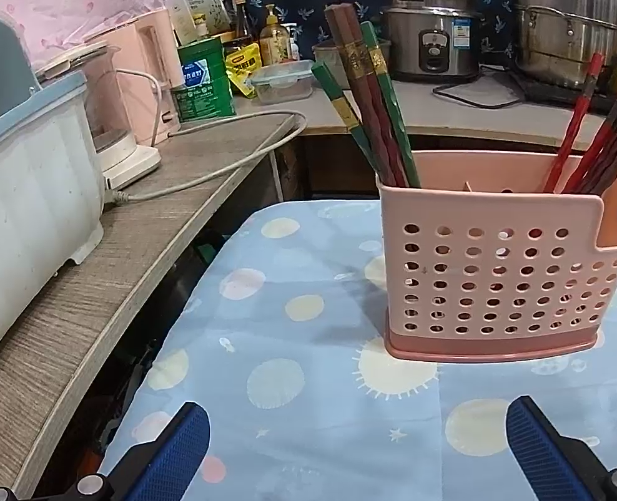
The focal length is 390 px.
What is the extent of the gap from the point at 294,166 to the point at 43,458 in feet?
2.40

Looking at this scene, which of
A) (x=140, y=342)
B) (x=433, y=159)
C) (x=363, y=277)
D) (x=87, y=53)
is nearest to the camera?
(x=433, y=159)

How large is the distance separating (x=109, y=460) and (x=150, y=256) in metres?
0.19

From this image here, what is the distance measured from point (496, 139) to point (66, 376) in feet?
2.15

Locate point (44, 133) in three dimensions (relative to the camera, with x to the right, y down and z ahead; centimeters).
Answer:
(-23.8, -11.0, 27.3)

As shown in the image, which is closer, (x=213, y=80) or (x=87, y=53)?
(x=87, y=53)

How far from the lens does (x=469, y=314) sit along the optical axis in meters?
0.25

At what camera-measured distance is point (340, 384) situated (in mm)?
275

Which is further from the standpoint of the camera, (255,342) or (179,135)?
(179,135)

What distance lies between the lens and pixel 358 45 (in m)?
0.16

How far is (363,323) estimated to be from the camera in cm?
32.1

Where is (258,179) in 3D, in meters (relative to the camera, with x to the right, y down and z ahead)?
(-0.092, -0.129, 0.686)

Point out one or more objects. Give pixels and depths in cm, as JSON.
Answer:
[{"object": "rice cooker", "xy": [432, 34], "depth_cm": 74.9}, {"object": "steel steamer pot", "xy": [569, 18], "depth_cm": 54.2}, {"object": "grey side counter", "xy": [117, 261], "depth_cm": 35.5}, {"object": "back shelf", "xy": [416, 108], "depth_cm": 67.8}, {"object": "bench", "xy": [329, 486], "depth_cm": 21.1}]

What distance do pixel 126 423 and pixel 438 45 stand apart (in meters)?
0.90

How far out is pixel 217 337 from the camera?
33.5 centimetres

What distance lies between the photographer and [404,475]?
0.682 feet

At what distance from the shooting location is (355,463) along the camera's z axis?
221 mm

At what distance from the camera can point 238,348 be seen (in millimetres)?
321
